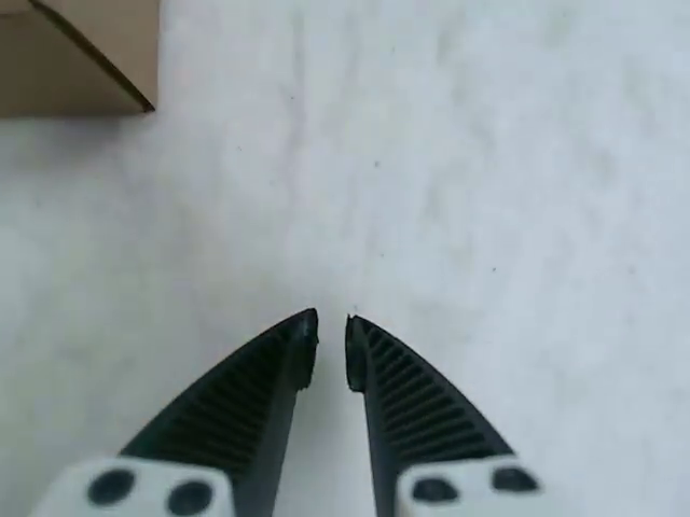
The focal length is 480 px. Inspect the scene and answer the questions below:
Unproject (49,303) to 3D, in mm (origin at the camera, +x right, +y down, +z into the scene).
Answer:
(-104, 15, 166)

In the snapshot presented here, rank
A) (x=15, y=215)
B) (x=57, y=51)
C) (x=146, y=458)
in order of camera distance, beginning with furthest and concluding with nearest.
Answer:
(x=15, y=215)
(x=57, y=51)
(x=146, y=458)

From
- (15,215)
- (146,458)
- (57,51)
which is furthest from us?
(15,215)

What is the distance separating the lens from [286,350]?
0.378ft

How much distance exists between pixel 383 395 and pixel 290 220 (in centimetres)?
8.6

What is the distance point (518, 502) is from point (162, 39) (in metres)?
0.179

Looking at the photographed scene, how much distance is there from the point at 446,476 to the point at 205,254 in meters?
0.119

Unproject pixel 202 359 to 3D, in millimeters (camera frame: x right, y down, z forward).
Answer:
(-52, 34, 165)

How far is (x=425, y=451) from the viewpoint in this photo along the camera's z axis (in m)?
0.087

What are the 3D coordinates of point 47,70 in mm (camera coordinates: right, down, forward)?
(-83, -51, 131)

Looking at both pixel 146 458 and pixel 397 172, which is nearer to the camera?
pixel 146 458

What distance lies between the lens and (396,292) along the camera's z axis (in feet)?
0.562

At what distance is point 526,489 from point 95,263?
15.2cm

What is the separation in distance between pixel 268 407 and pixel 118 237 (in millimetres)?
101

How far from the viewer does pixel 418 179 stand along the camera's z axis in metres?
0.175

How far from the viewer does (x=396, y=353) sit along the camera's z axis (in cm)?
11.4

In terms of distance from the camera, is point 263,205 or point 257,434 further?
point 263,205

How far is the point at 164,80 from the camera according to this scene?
0.173m

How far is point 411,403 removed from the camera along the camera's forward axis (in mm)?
98

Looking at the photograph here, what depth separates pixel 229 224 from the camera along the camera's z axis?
170 mm

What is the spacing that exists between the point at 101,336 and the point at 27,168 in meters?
0.064

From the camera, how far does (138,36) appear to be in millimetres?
151
